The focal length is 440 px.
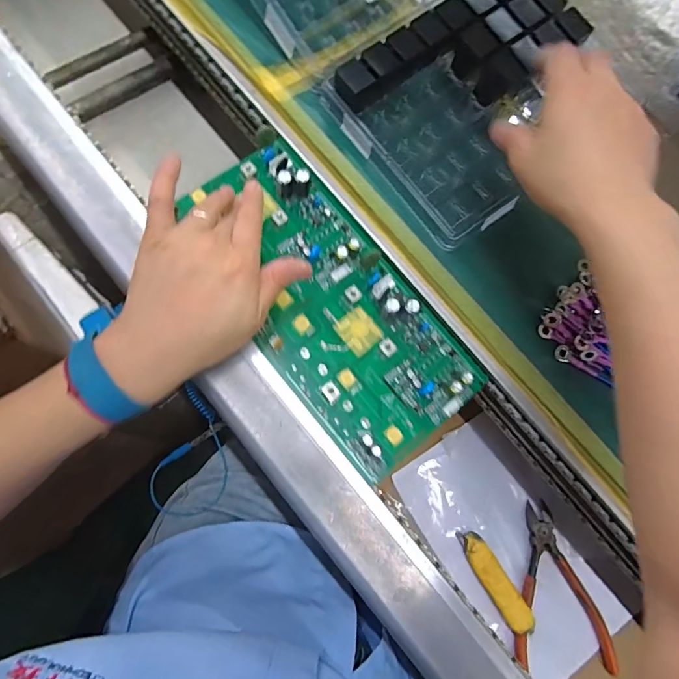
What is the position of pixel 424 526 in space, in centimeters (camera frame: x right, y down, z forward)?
(7.7, 17.0, 39.6)

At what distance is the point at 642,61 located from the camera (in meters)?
0.391

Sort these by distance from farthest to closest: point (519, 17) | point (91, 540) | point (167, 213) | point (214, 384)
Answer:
point (91, 540), point (519, 17), point (214, 384), point (167, 213)

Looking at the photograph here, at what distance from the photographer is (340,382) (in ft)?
1.049

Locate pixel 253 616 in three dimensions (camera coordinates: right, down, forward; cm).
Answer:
(-7.2, 23.4, 36.9)

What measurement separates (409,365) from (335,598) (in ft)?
0.748

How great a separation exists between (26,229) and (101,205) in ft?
1.146

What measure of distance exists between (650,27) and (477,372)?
335 millimetres

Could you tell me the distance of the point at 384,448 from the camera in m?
0.313

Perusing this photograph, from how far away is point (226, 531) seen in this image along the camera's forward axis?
43.3cm

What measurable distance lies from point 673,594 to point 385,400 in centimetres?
18.5

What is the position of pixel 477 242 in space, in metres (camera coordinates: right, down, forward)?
(0.112, -0.079, 0.355)

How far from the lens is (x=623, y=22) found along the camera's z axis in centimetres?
38.4

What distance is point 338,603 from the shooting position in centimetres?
38.5

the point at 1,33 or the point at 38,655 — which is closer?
the point at 38,655

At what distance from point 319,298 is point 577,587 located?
34.8cm

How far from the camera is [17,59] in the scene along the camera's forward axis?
347 millimetres

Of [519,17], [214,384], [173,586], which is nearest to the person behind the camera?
[214,384]

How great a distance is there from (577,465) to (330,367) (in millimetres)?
198

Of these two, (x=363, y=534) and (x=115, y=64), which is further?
(x=115, y=64)

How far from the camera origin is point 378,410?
318 millimetres

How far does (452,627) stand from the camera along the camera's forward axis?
0.280 metres

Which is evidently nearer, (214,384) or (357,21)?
(214,384)
